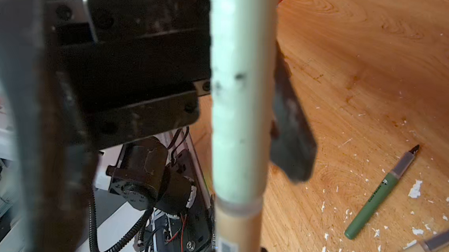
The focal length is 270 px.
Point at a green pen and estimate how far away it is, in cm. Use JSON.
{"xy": [392, 178], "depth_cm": 28.8}
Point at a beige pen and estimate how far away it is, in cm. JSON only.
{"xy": [448, 237], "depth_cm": 23.8}
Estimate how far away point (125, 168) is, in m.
0.364
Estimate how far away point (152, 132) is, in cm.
13.4
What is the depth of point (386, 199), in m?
0.290
